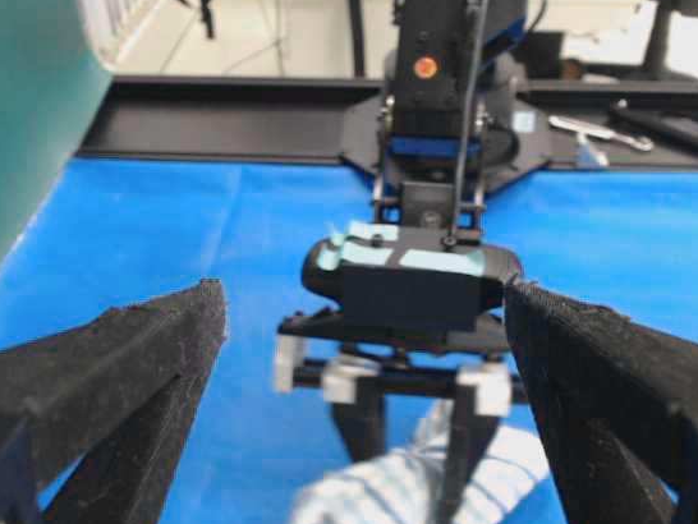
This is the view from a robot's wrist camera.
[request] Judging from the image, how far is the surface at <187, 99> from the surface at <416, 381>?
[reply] It comes to 69.0 cm.
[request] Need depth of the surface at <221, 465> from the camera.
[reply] The camera is 50.6 cm from the surface at <221, 465>.
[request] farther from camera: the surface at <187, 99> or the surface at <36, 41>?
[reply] The surface at <187, 99>, by depth.
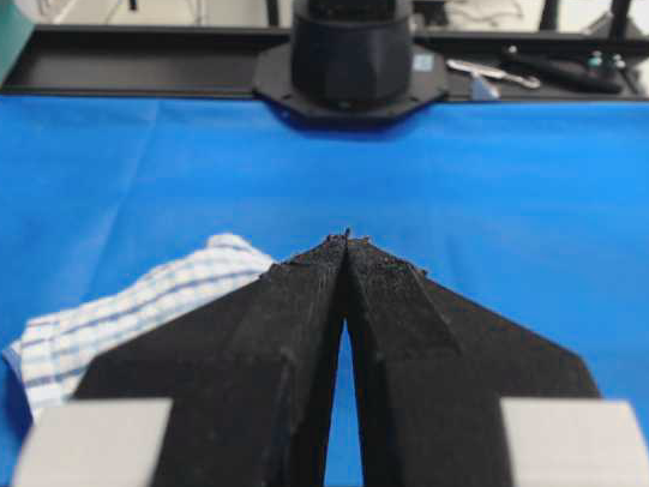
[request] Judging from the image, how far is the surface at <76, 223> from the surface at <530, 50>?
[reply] It comes to 60.5 cm.
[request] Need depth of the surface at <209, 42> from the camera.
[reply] The camera is 96.5 cm from the surface at <209, 42>.
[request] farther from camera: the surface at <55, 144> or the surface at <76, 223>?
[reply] The surface at <55, 144>, by depth.
